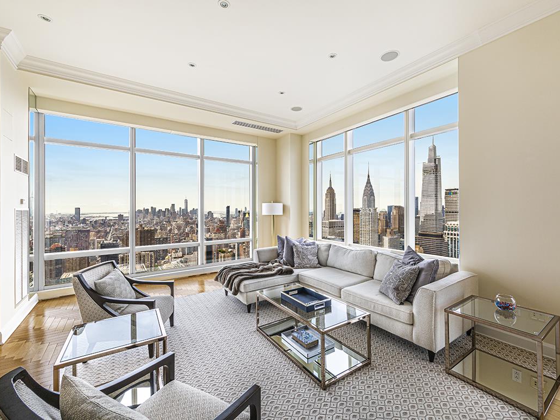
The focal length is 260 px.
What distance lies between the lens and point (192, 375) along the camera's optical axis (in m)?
2.24

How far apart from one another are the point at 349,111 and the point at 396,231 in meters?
2.21

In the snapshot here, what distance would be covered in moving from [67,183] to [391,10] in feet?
17.0

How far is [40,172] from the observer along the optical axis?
13.8ft

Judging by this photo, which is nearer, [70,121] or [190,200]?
[70,121]

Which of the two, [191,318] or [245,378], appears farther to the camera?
[191,318]

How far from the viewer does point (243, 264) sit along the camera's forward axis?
4288 millimetres

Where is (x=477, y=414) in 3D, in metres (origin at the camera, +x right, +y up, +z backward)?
(1.35, -1.39, -1.76)

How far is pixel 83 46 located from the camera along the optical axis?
302 cm

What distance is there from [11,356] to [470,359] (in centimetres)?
432

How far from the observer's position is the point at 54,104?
4.17 m

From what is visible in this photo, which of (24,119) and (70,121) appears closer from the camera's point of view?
(24,119)

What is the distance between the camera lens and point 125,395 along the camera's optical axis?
191cm

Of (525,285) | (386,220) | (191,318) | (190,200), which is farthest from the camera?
(190,200)

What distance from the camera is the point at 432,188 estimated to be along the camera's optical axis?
144 inches

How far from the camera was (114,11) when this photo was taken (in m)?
2.49

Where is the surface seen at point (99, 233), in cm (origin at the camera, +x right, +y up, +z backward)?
(-316, -41, -471)

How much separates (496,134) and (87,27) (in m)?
4.34

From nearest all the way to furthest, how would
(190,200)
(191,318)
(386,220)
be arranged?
(191,318) < (386,220) < (190,200)

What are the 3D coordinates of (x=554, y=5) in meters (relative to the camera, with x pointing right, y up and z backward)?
(2.43, 1.80, -2.27)

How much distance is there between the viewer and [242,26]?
268 centimetres

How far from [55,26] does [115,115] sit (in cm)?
202

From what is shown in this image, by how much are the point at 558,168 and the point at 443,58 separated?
1.68m
